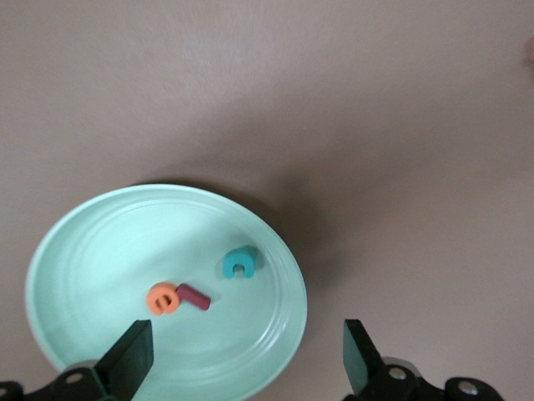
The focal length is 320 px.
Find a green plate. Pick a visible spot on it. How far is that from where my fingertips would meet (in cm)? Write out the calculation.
Where the fingertips would meet: at (249, 326), depth ≈ 16.4 cm
Green plate: at (100, 242), depth ≈ 23.3 cm
Forward = object depth - fingertip depth = 23.3 - 16.4 = 6.9 cm
Right of the fingertips ≈ -11.2 cm
Down from the fingertips ≈ -3.4 cm
Total distance = sqrt(forward^2 + right^2 + down^2) = sqrt(6.9^2 + (-11.2)^2 + (-3.4)^2) = 13.6 cm
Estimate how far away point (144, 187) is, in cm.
20.1
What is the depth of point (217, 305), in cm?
25.7
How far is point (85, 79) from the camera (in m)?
0.205
